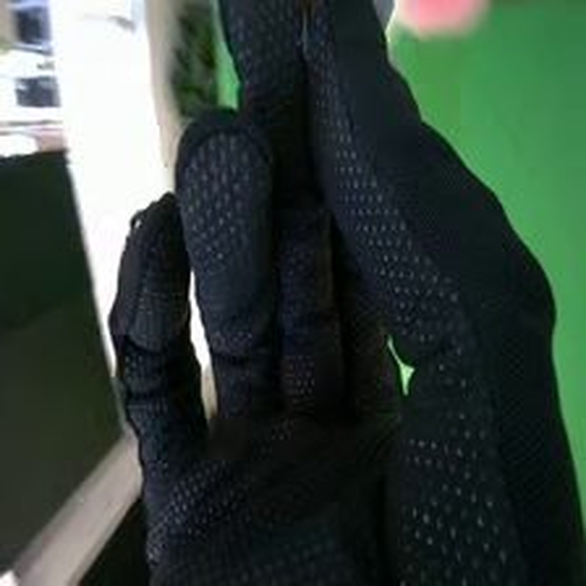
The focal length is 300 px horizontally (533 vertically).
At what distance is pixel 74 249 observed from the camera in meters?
0.525

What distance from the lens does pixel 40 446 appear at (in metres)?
0.503

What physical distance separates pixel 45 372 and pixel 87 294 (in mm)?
97

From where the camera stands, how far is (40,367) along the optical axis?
495mm

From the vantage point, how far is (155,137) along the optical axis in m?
2.315

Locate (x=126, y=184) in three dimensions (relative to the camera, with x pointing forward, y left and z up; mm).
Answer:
(2437, 1401, 497)

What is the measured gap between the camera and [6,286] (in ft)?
1.489

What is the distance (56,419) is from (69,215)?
20.5 cm

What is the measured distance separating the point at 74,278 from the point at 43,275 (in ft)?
0.148

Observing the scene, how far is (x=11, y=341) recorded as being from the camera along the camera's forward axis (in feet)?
1.518

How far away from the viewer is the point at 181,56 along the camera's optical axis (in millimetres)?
2446

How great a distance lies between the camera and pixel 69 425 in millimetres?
539

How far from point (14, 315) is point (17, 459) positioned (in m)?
0.133

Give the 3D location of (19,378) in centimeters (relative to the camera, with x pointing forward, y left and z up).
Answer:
(47.4, 44.7, -7.9)

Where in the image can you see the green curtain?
(511,119)
